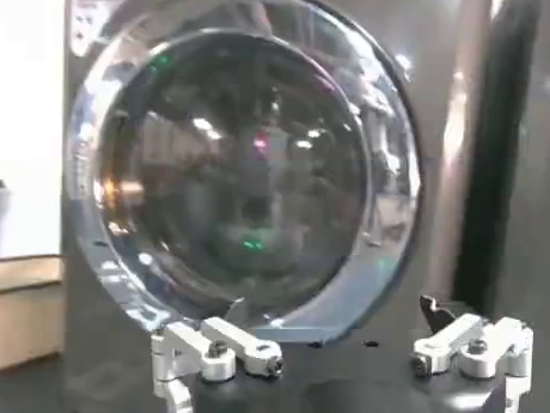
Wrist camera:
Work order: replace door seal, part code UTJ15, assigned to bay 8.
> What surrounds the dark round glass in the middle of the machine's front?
A shiny silver ring
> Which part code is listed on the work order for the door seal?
UTJ15
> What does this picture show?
Two silver gripper fingers with dark tips sit in front of a dark grey machine that has a round, glossy door with a shiny rim, like a front-loading washer or dryer.
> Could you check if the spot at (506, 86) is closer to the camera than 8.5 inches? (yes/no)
No.
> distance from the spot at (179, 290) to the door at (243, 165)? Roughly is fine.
Roughly 9 inches.
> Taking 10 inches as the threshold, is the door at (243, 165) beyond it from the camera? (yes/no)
Yes.
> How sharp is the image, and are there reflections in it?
The image is rather soft and grainy, with bright reflections of lights on the glossy surfaces.
